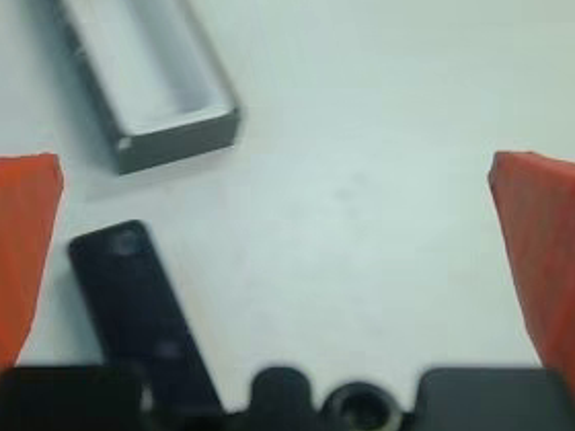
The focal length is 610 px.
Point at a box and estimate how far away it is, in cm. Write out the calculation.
Location: (134, 42)
Opposite edges: (79, 61), (195, 14)
Apparent size = √((195 − 79)² + (61 − 14)²) = 125 px
True size ≈ 4.8 cm
Depth = focal length × true size ÷ apparent size = 610 × 4.8 ÷ 125 = 23.4 cm
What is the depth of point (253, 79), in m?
0.258
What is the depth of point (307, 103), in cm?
25.8
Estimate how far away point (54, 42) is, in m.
0.244
